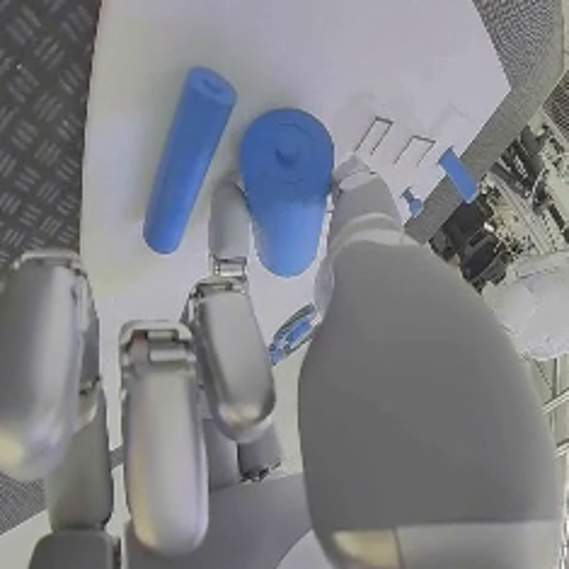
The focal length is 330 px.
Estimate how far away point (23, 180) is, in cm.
6.9
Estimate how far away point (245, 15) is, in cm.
7.7
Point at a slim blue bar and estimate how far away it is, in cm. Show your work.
Pixel: (187, 156)
Edge pixels: (156, 249), (215, 73)
Size in the image = √((215 − 156)² + (249 − 73)²) = 186 px
Real size ≈ 4.8 cm
Distance from the camera = focal length × real size ÷ size in the image = 330 × 4.8 ÷ 186 = 8.5 cm
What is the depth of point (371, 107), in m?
0.149
